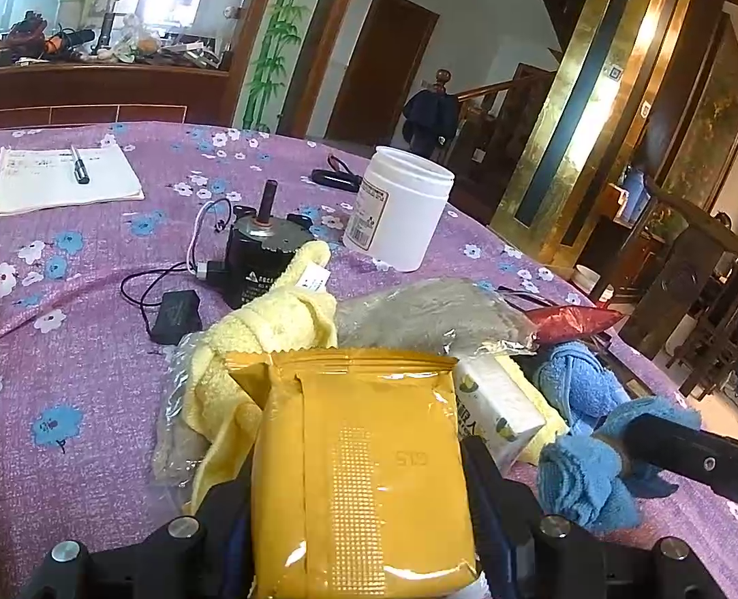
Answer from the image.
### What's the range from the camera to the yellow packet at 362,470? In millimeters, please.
84 mm

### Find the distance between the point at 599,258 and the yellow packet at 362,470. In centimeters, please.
295.9 cm

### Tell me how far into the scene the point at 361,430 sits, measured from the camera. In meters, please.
0.091 m

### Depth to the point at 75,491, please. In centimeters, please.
13.2 cm

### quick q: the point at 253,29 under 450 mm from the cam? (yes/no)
no

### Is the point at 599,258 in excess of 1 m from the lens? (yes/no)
yes

